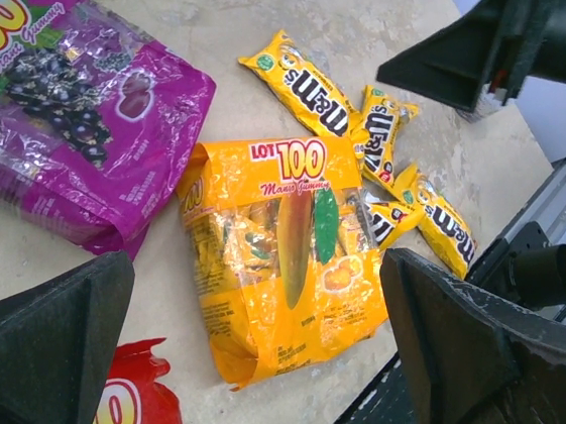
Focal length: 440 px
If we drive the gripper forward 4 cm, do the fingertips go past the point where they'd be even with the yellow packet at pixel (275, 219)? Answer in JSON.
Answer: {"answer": false}
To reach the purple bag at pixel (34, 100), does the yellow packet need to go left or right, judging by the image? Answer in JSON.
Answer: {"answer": "left"}
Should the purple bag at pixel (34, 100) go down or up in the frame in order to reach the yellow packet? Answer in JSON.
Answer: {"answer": "down"}
